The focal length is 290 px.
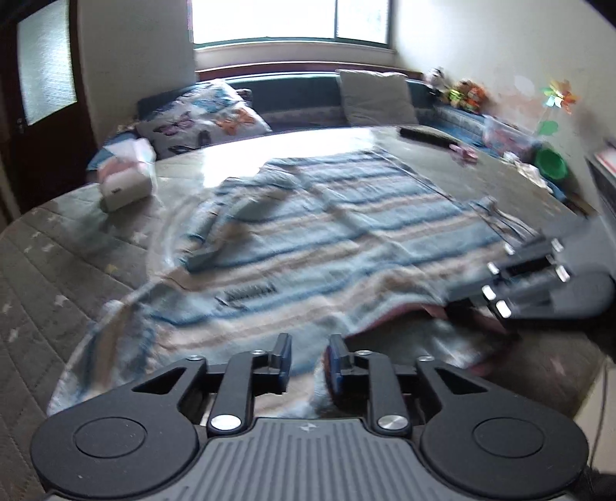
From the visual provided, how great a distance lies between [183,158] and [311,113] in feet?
5.129

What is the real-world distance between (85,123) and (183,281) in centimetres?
197.2

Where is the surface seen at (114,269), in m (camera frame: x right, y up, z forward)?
(-0.220, 0.002, 0.270)

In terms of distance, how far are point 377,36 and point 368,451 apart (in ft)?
11.286

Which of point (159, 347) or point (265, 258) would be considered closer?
point (159, 347)

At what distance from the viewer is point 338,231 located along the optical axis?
319 millimetres

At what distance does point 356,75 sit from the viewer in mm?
1670

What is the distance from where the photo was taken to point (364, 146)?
547mm

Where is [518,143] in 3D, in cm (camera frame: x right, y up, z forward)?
(138.1, 84.6, 138.3)

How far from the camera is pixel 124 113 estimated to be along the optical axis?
4.481ft

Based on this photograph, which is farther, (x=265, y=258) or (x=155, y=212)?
(x=155, y=212)

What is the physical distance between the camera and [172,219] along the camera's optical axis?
0.341 metres

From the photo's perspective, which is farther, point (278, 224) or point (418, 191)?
point (418, 191)

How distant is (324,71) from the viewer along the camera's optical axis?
1977mm

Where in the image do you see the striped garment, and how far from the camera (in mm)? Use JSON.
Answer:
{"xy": [327, 239], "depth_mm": 309}

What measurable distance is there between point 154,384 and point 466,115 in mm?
2443

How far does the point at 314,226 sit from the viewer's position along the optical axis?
12.92 inches

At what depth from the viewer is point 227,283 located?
258 mm
